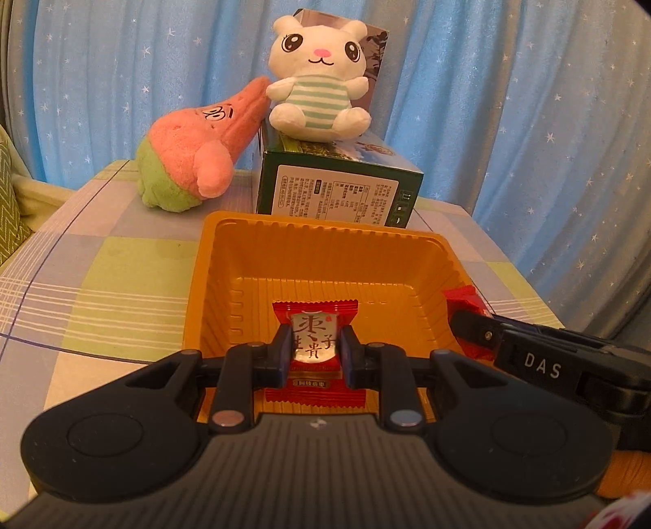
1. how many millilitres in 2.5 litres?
2500 ml
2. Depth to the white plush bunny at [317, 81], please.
31.5 centimetres
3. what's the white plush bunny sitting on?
It's sitting on top of the green box.
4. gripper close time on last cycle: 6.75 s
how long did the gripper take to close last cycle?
It took 6.75 s to close.
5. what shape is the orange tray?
It's roughly rectangular with rounded corners.
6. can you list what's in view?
There's a black gripper, another black device marked DAS, an orange tray, red-wrapped items, a green box, a white plush bunny, a pink and green plush toy, a checked tablecloth and blue curtains.
